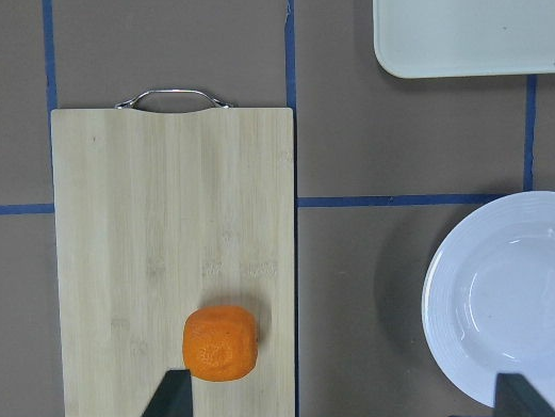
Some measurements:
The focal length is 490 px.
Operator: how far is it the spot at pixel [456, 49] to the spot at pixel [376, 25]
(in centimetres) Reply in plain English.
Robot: Estimated: 8.4 cm.
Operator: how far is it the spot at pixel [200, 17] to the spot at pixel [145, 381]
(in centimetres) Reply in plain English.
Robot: Estimated: 38.4 cm.
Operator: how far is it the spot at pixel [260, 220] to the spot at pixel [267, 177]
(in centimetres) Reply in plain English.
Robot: Estimated: 4.5 cm.
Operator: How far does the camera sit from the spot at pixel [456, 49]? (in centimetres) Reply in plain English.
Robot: It's 49.3 cm away.
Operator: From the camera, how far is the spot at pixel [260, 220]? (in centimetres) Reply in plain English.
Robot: Looks like 51.0 cm.
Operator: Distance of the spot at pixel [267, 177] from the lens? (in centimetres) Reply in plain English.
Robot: It's 50.6 cm away.
